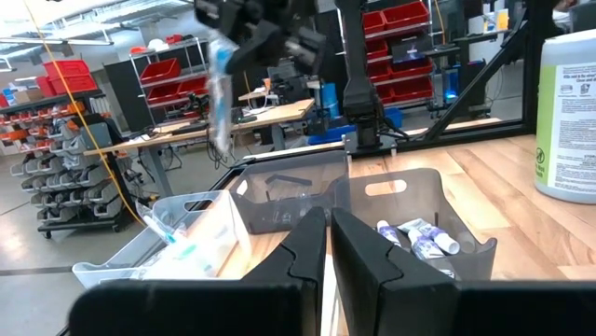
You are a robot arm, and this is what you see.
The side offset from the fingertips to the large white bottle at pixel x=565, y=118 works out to 33 cm to the right.
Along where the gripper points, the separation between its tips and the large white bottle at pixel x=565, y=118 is 29 cm.
